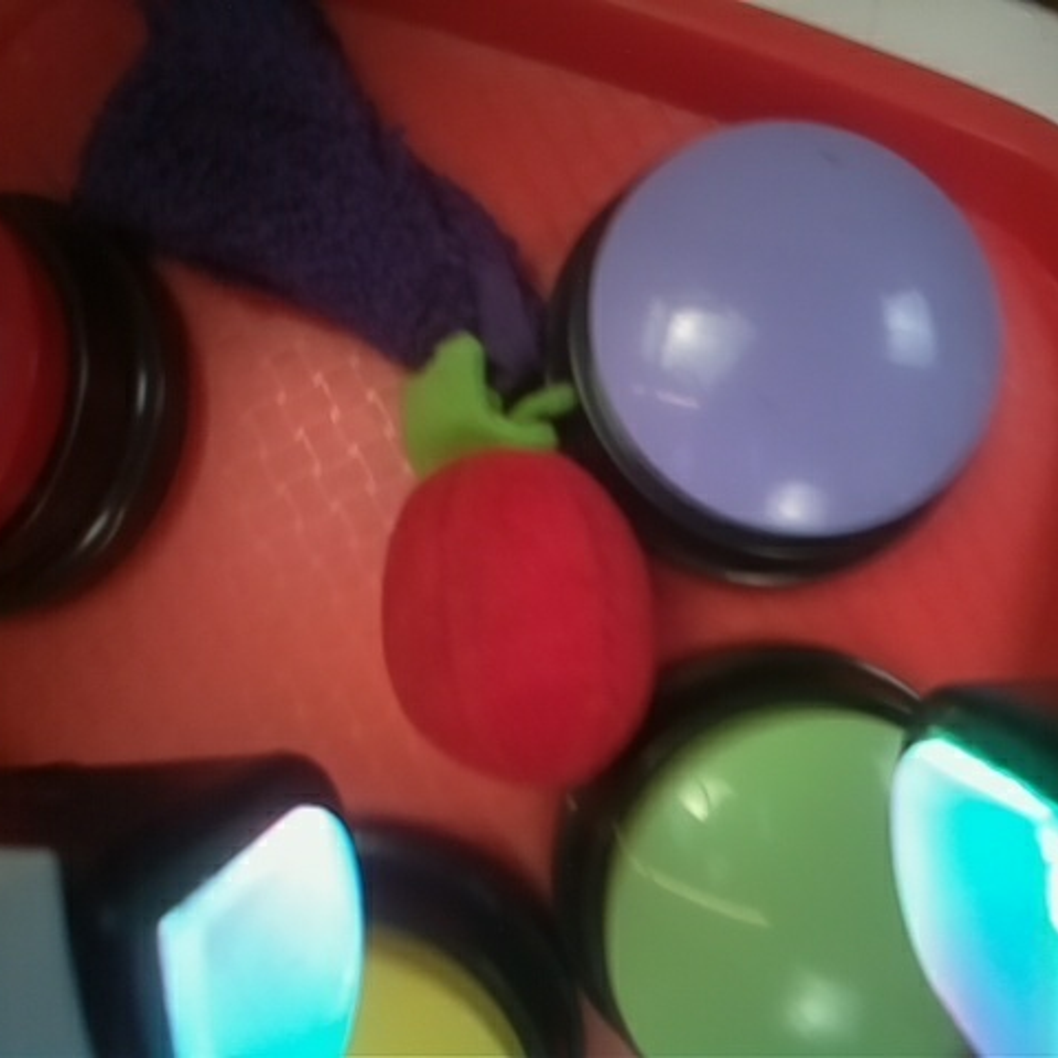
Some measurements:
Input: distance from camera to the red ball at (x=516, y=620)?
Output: 103 millimetres
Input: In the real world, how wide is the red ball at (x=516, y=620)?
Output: 42 millimetres
